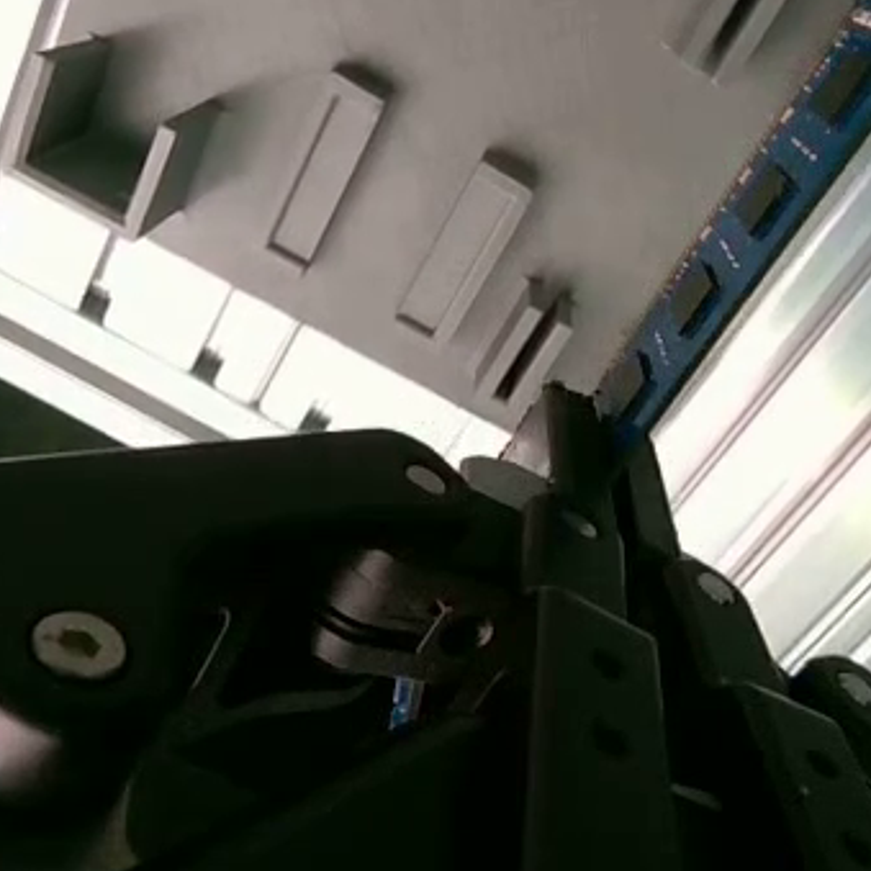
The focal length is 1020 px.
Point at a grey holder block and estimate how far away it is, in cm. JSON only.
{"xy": [124, 178], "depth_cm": 28.5}
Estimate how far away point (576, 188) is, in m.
0.296
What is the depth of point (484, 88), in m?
0.283
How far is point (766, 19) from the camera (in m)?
0.254
